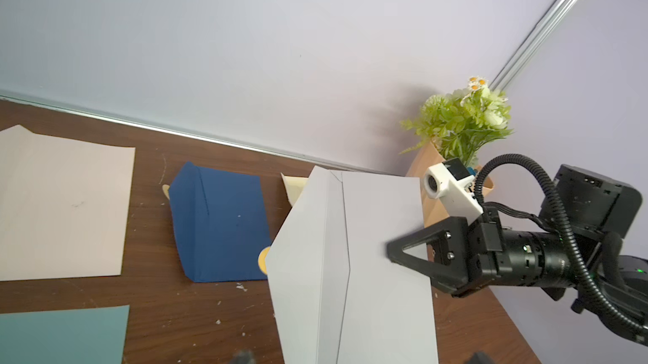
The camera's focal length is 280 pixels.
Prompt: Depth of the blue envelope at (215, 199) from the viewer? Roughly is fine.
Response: In this image, the depth of the blue envelope at (215, 199) is roughly 465 millimetres.

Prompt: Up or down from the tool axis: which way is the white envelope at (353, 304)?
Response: For pointing at the white envelope at (353, 304), the required vertical shift in gripper coordinates is down.

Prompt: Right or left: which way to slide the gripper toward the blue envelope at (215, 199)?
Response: The side of the gripper that the blue envelope at (215, 199) is on is the left.

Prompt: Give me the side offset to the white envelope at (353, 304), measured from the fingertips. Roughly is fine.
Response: The left-right offset of the white envelope at (353, 304) with respect to the end effector is 4 millimetres to the left.

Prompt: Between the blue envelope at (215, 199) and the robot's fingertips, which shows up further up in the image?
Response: The blue envelope at (215, 199) is further up in the image.

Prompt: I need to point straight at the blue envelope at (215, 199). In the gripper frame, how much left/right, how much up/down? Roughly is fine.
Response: Aligning the claw with the blue envelope at (215, 199) in gripper coordinates takes 233 millimetres to the left and 127 millimetres down.

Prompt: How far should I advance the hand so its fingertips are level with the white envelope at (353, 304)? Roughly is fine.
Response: Ignoring sideways offset, the white envelope at (353, 304) is ahead of the fingertips along the gripper's axis by 129 millimetres.

